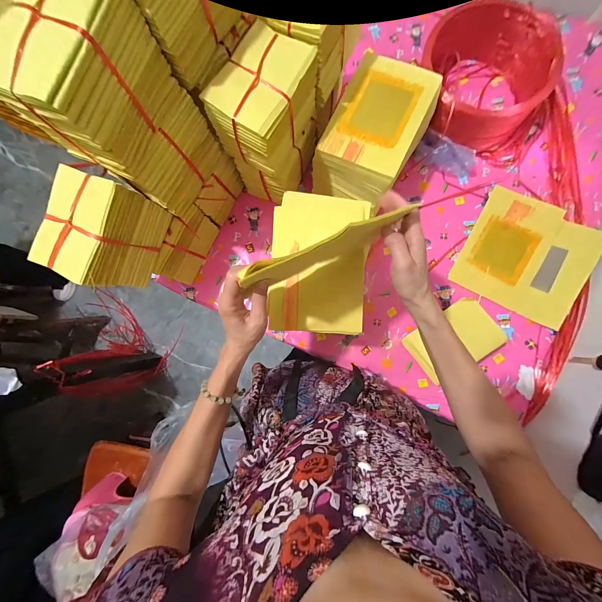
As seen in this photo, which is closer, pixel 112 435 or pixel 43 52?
pixel 43 52

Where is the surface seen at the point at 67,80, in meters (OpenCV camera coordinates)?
(-0.244, -0.230, 0.283)

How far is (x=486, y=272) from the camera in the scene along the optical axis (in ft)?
2.036

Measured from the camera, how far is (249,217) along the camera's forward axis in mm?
683

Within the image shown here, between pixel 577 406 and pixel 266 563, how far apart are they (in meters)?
0.601

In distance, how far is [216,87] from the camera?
41.3 cm

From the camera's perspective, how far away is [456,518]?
19.9 cm

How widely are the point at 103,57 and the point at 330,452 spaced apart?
492 millimetres

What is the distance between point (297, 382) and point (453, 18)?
2.636 feet

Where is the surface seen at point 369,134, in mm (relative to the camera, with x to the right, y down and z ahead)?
(132, -318, 516)

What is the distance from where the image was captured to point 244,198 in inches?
27.03

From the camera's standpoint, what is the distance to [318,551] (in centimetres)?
18.0

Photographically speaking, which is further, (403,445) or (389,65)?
(389,65)

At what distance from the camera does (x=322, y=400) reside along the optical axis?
0.427 m

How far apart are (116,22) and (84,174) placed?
0.211 meters

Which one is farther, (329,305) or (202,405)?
(329,305)

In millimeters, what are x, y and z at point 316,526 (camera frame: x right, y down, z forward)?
(11, 162, 194)

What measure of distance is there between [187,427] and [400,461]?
10.50 inches

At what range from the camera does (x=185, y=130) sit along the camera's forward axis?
45.1cm

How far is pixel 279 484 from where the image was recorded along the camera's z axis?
8.85 inches

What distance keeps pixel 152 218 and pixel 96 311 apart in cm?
131.8

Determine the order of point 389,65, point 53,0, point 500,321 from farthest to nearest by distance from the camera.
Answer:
point 500,321
point 389,65
point 53,0

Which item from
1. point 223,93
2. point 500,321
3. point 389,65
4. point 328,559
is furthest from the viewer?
point 500,321
